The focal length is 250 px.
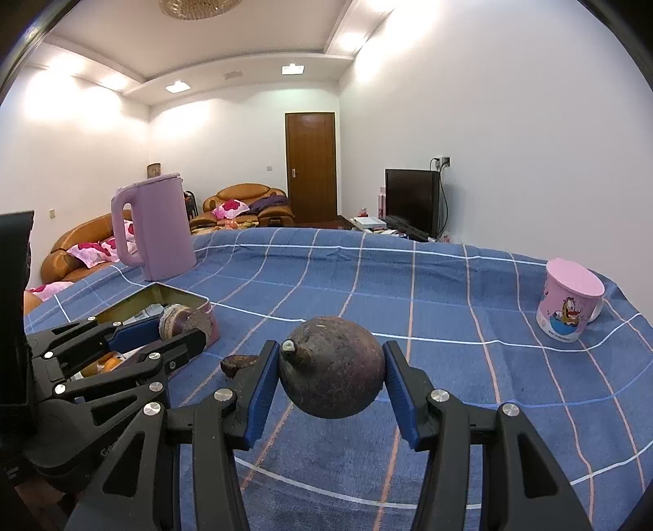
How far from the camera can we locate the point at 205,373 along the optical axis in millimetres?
218

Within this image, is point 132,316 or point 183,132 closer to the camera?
point 132,316

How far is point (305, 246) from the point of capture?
44.7cm

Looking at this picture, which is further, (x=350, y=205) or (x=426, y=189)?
(x=350, y=205)

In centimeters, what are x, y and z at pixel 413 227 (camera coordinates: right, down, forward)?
(61.3, -39.0, 173.4)

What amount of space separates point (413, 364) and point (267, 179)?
14.197 feet

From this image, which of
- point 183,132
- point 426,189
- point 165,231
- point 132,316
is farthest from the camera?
point 183,132

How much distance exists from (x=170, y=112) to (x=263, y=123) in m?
1.847

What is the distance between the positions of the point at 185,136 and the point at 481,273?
480.6 cm

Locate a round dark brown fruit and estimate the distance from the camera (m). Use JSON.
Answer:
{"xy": [331, 377], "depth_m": 0.090}

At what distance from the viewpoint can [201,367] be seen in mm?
225

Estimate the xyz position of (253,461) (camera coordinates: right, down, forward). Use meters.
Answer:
(-0.054, 0.128, 0.138)

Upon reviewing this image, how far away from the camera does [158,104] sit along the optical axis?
2.927m

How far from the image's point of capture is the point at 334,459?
142mm

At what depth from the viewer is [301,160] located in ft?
13.131

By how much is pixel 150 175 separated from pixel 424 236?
14.975ft

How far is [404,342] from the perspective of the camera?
0.261 meters

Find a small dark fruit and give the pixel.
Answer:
(236,365)

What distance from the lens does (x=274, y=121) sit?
3.614 m
